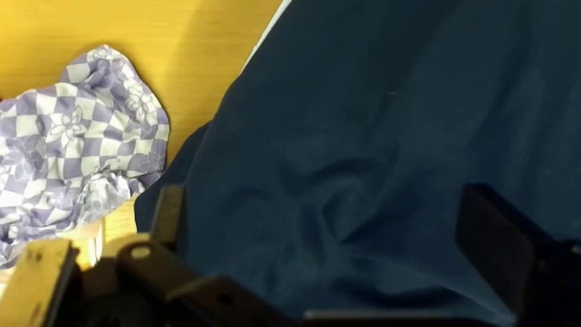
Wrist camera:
How much distance separates the camera from the point at (459, 221)? Reply in plain English.
Roughly 6.7 inches.
How much distance separates the camera from the point at (485, 70)? Reply in plain English.
It's roughly 9.4 inches from the lens.
Pick the farther one: the point at (214, 202) or the point at (26, 232). Reply in plain English.
That's the point at (26, 232).
is the point at (433, 189) behind the point at (527, 221) depth-wise
yes
Give me the range from the camera to the point at (98, 87). Reply in plain English.
Roughly 14.6 inches from the viewpoint.
What is the Euclidean distance between the point at (433, 189) and the point at (214, 202)? Reply in plain English.
My estimate is 4.3 inches.
